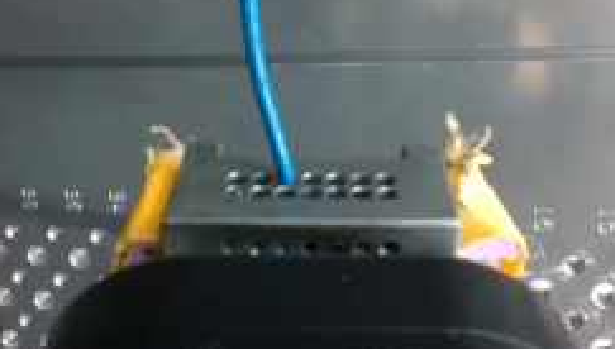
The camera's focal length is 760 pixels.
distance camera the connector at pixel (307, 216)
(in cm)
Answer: 11.0 cm
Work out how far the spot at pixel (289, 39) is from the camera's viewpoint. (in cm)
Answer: 28.5 cm
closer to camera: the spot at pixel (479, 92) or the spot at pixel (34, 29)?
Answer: the spot at pixel (479, 92)
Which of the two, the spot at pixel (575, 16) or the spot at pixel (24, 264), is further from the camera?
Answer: the spot at pixel (24, 264)
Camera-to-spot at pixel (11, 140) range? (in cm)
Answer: 33.5 cm
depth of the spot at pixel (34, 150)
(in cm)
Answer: 33.3 cm
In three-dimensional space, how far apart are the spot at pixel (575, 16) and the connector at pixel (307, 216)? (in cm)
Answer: 17.8 cm
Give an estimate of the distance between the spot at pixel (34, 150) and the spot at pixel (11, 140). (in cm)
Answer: 1.2 cm
